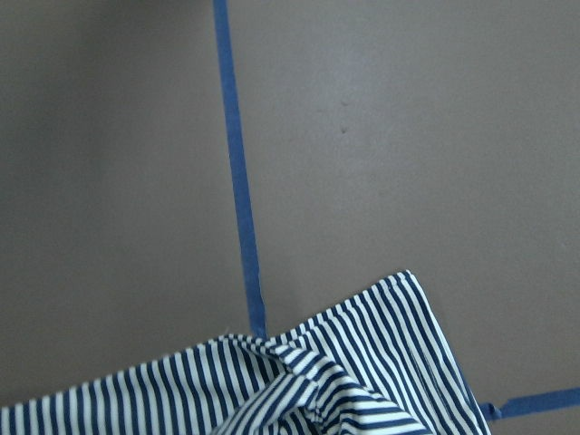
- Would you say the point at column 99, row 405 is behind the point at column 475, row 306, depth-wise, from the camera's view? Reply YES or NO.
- NO.
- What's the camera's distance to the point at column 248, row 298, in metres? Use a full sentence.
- The distance between the lens and the point at column 248, row 298 is 0.243m.
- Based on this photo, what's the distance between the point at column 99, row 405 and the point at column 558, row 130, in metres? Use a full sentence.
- Between the point at column 99, row 405 and the point at column 558, row 130, the distance is 0.346m.
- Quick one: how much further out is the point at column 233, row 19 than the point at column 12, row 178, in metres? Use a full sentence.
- How much farther the point at column 233, row 19 is than the point at column 12, row 178 from the camera: 0.054m.
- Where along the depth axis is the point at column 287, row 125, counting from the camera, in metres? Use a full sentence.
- By my estimate, the point at column 287, row 125 is 0.284m from the camera.
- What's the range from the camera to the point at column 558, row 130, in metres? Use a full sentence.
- The point at column 558, row 130 lies at roughly 0.304m from the camera.
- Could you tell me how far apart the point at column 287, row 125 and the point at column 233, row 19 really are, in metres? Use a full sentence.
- distance from the point at column 287, row 125 to the point at column 233, row 19 is roughly 0.094m
